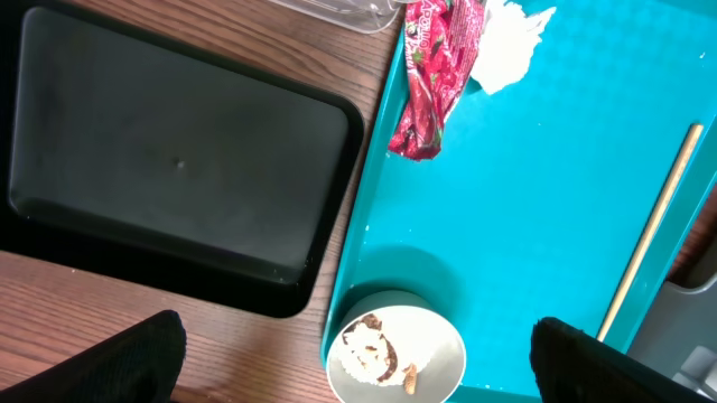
Input: Which direction of camera yaw, right or left, would take the black tray at 177,155 farther from the middle of the image?
Options: right | left
Output: right
Input: Measuring sideways from the white tissue, which edge of the frame, right or left, could a ruler reach in the shortest distance?
Options: right | left
Output: right
